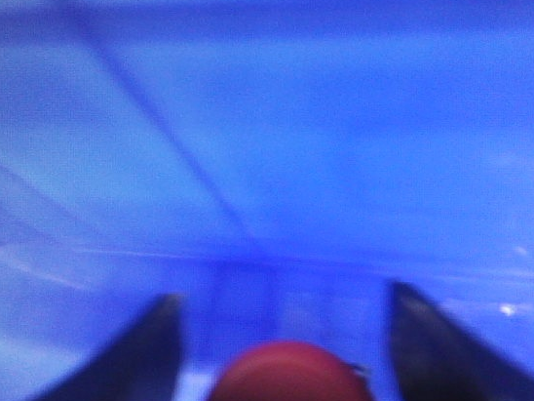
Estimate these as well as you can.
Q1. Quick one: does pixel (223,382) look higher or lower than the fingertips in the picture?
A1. Lower

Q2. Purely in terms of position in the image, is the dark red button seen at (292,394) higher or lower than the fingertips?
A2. Lower

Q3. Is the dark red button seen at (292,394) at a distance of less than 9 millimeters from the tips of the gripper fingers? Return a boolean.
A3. False

